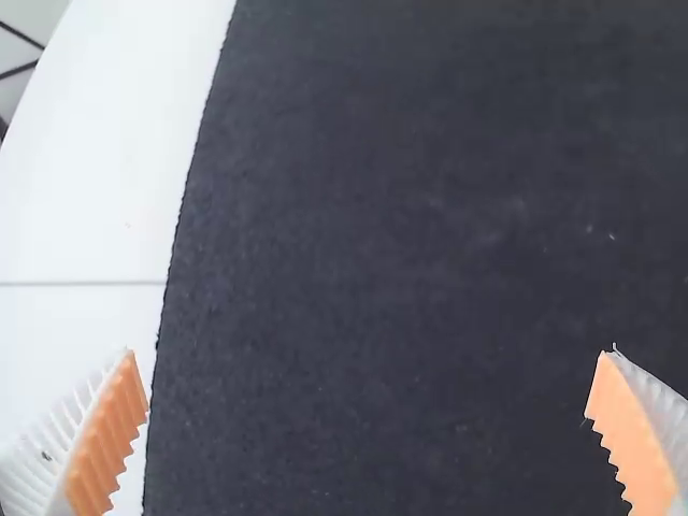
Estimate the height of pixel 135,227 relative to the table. 0.000 m.
